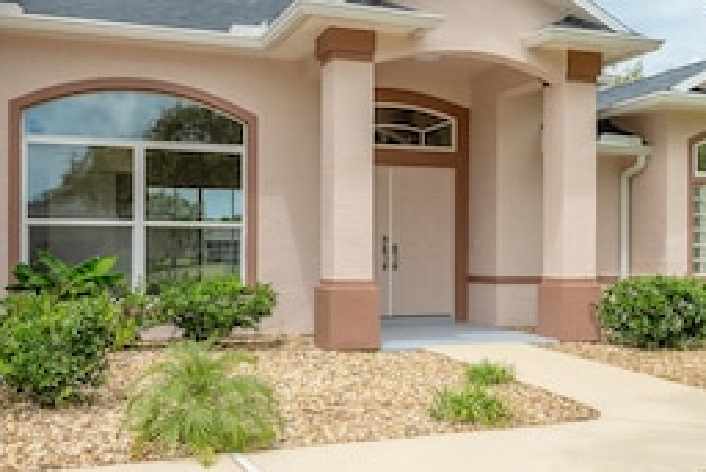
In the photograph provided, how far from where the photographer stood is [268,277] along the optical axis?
1132 cm

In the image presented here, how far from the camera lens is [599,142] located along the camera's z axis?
13506 millimetres

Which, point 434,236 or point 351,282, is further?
point 434,236

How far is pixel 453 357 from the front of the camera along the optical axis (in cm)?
977

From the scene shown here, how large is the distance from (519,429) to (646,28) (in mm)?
7492

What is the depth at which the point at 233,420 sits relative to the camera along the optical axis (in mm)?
5526

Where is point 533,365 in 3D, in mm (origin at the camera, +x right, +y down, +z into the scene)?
(2087, 1495, 9164)

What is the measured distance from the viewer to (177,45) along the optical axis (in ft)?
35.3

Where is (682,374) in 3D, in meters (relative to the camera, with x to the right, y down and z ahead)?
(3.69, 1.55, 8.86)

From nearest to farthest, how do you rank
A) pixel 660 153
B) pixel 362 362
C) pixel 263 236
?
pixel 362 362, pixel 263 236, pixel 660 153

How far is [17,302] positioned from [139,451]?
2520mm

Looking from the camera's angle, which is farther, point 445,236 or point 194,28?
point 445,236

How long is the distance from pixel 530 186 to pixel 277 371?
6.01 meters

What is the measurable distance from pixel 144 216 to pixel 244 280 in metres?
1.56

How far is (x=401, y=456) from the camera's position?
5389 mm

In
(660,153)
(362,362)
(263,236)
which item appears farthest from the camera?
(660,153)

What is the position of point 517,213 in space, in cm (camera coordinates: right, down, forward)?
(264, -34, 1282)

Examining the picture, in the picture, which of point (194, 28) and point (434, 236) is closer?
point (194, 28)

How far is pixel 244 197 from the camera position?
444 inches

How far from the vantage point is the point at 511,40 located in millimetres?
11234

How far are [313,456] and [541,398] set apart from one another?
9.19 ft

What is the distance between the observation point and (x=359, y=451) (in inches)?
218

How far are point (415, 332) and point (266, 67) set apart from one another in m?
4.39
